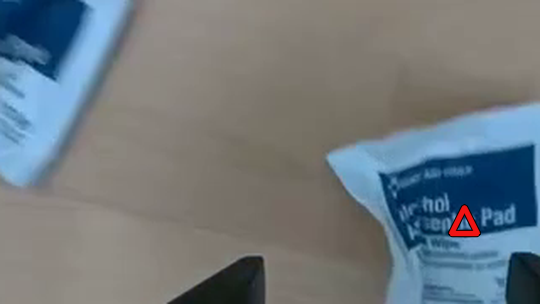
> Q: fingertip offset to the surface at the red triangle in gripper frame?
right by 19 millimeters, up by 6 millimeters, forward by 13 millimeters
